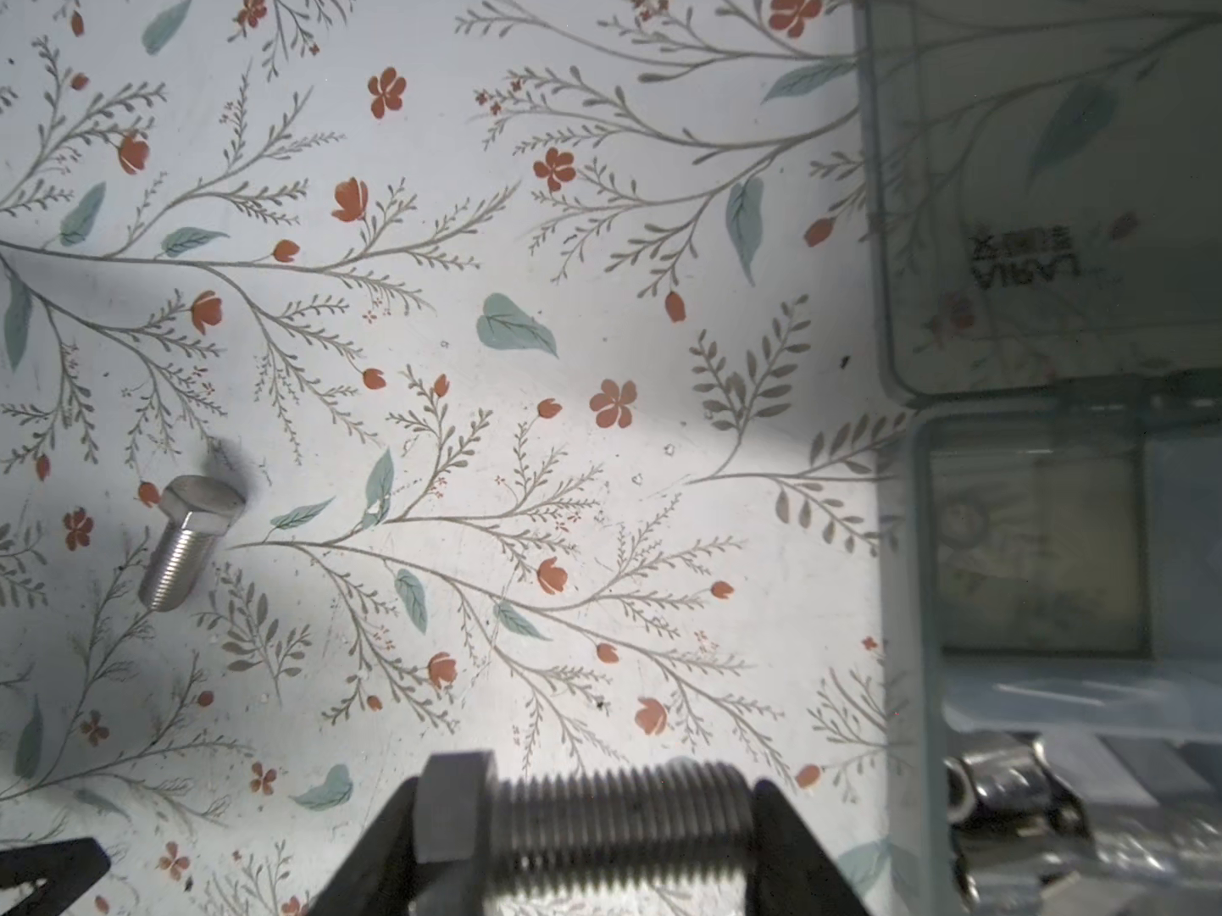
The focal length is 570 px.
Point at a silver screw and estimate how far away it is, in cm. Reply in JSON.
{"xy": [200, 503], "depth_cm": 20.9}
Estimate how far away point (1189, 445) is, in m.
0.163
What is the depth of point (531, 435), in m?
0.203
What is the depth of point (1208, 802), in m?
0.138
